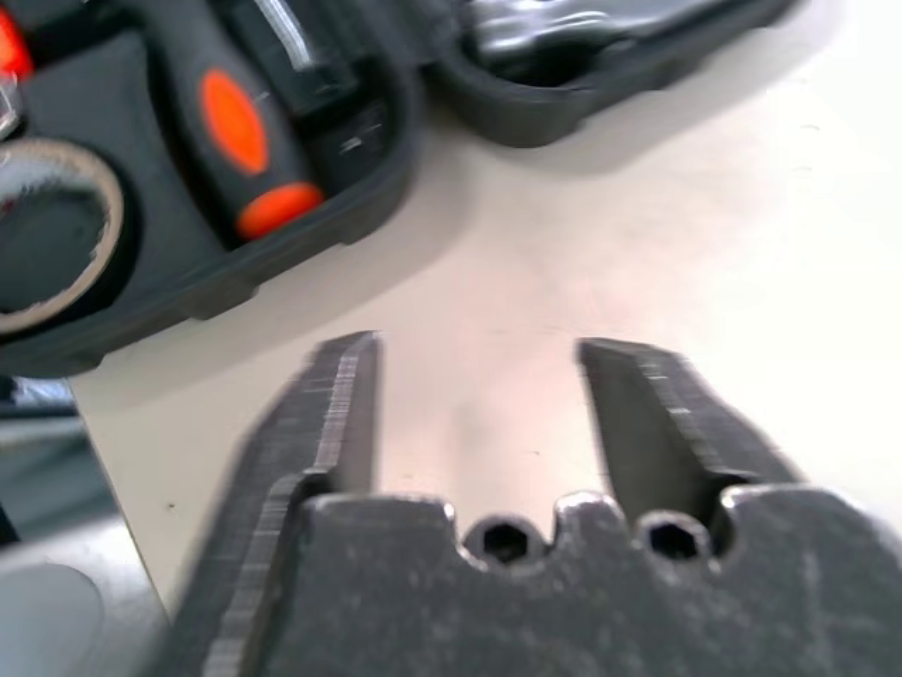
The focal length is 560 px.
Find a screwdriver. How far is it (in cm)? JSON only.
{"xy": [236, 130], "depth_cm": 15.6}
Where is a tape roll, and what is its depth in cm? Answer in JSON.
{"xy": [35, 165], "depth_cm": 15.3}
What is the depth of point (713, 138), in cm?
18.2
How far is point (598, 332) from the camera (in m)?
0.168
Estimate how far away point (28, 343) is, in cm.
14.3
